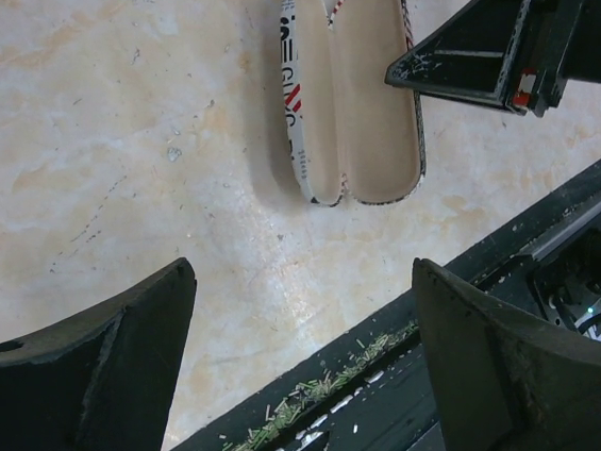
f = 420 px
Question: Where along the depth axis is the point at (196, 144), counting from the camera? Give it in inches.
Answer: Roughly 10.6 in from the viewpoint.

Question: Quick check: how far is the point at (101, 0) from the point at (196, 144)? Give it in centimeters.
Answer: About 10.3 cm, straight-line.

